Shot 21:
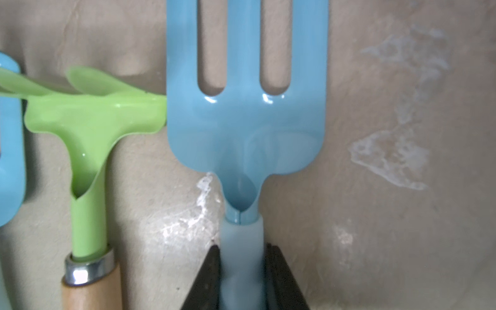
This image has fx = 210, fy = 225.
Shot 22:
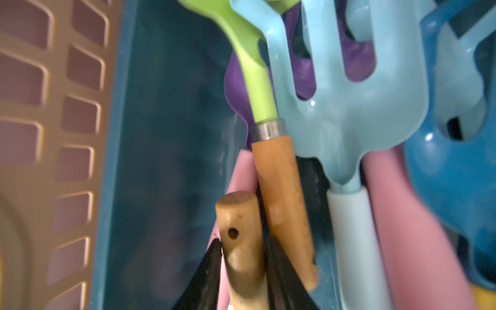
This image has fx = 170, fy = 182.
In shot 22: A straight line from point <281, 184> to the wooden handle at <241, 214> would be 1 inch long.
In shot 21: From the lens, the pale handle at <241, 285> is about 3 inches away.
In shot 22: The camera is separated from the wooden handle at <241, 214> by 3 inches.
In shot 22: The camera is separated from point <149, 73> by 3 inches.
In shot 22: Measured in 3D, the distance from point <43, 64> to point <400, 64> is 6 inches.
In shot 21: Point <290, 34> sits 3 inches from the camera.
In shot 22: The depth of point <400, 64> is 3 inches.
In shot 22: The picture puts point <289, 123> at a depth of 4 inches.
